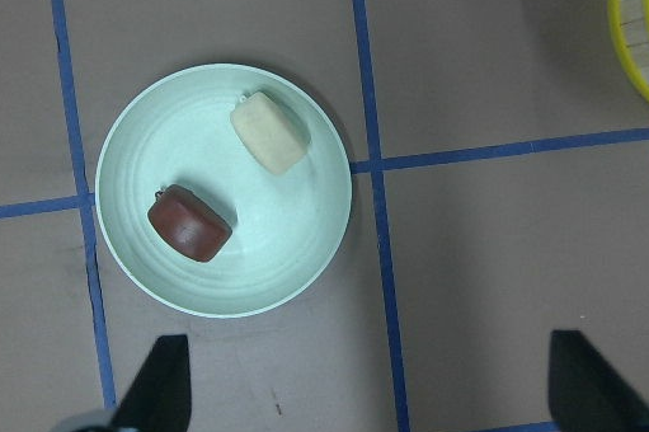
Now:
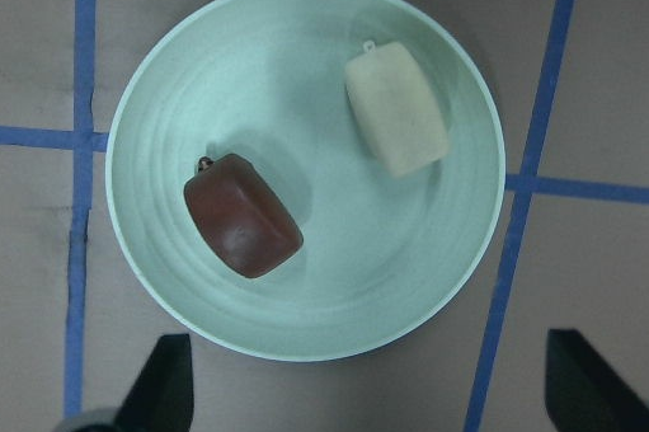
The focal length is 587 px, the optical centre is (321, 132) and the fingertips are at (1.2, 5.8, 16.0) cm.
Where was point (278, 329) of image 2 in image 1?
[234, 299]
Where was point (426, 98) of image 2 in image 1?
[280, 120]
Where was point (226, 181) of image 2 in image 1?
[171, 202]
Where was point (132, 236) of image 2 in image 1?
[124, 255]
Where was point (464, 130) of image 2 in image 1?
[319, 137]
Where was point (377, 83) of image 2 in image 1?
[249, 119]
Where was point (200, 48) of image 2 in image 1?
[142, 124]
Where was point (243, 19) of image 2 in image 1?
[164, 101]
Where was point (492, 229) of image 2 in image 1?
[350, 199]
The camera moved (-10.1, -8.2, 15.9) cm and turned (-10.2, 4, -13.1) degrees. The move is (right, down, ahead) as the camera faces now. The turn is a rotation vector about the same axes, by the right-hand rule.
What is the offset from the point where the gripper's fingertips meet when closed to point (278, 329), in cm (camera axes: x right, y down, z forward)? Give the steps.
In image 1: (234, 299)
Lens distortion: small
Corrected for the turn = (234, 299) rotated by (10.2, -4, 13.1) degrees = (172, 165)
Parallax in y = 165 - 329 = -164 px
Pixels from centre = 165 - 132 = 33 px
Depth = (focal length × move down - pixels from centre × move ahead) / parallax = (587 × (-8.2) - 33 × 15.9) / (-164) = (-4813.4 - 524.7) / (-164) = -5338.1 / (-164) = 32.5 cm
Right of the camera = (x - centre x) × depth / focal length = (278 - 321) × 32.5 / 587 = -2.4 cm
Down from the camera = (y - centre y) × depth / focal length = (329 - 132) × 32.5 / 587 = 10.9 cm
From the fingertips = (right, down, depth) - fingertips = (-2.4, 10.9, 32.5) - (1.2, 5.8, 16.0) = (-3.6, 5.1, 16.5) cm
Would closing now pinch that exact spot? no
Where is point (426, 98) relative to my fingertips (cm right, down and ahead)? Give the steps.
In image 1: (280, 120)
Lens distortion: small
Corrected for the turn = (280, 120) rotated by (10.2, -4, 13.1) degrees = (254, 0)
Parallax in x = 254 - 426 = -172 px
Pixels from centre = 254 - 321 = -67 px
Depth = (focal length × move right - pixels from centre × move ahead) / parallax = (587 × (-10.1) - (-67) × 15.9) / (-172) = (-5928.7 - (-1065.3)) / (-172) = -4863.4 / (-172) = 28.3 cm
Right of the camera = (x - centre x) × depth / focal length = (426 - 321) × 28.3 / 587 = 5.1 cm
Down from the camera = (y - centre y) × depth / focal length = (98 - 132) × 28.3 / 587 = -1.6 cm
From the fingertips = (right, down, depth) - fingertips = (5.1, -1.6, 28.3) - (1.2, 5.8, 16.0) = (3.9, -7.4, 12.3) cm
Would closing now pinch that exact spot? no
